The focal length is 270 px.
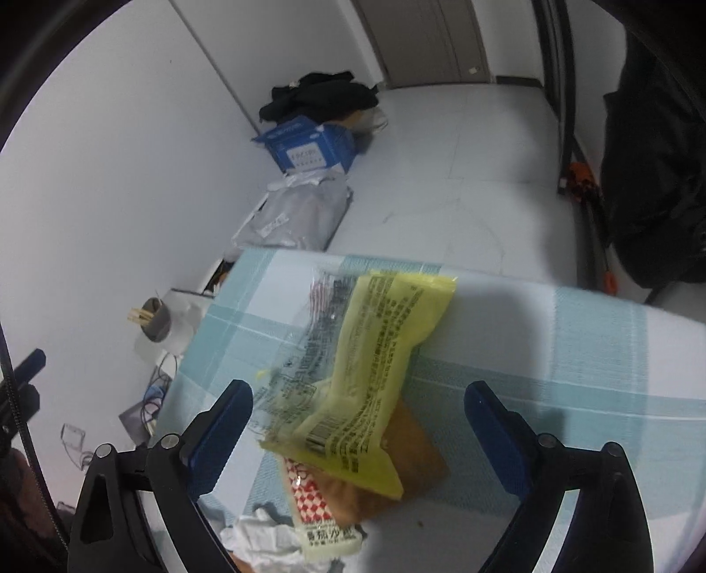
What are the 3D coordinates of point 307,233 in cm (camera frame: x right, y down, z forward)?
(-15.6, -21.8, 78.2)

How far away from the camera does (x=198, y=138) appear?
721 mm

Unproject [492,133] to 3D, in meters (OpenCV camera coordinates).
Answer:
(0.608, -0.791, 0.953)

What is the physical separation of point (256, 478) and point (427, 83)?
2.451m

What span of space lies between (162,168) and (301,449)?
979 mm

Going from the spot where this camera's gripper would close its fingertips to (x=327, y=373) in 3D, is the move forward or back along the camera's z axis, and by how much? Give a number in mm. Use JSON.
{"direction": "forward", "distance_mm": 34}

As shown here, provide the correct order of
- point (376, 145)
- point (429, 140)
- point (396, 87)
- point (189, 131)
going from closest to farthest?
point (189, 131), point (429, 140), point (376, 145), point (396, 87)

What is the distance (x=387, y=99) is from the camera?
1572 millimetres

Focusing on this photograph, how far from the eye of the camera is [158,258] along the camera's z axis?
71.9 cm

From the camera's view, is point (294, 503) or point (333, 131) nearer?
point (294, 503)

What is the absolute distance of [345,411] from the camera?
0.118 m

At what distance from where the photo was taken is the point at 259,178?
1.010 m

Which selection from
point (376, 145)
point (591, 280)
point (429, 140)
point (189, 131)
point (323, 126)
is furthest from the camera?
point (376, 145)

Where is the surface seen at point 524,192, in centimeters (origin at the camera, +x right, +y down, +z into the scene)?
(54.3, -37.5, 72.3)

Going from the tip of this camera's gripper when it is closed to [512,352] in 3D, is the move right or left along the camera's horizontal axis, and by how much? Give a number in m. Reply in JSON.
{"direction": "right", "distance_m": 0.082}

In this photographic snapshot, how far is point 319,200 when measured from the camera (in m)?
0.842

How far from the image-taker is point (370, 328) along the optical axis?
14.0cm

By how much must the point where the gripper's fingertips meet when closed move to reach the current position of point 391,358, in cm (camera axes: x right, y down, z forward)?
(1.5, -1.1, 0.3)

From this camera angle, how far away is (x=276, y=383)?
172 millimetres

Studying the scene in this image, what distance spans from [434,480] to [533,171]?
3.465ft

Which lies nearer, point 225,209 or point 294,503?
point 294,503

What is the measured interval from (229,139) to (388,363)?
1112 millimetres

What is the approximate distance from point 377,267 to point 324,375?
81 millimetres

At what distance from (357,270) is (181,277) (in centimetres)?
88.2

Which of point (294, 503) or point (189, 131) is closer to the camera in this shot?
point (294, 503)

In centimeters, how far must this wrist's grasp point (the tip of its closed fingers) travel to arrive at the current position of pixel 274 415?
5.5

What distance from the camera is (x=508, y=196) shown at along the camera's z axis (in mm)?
738
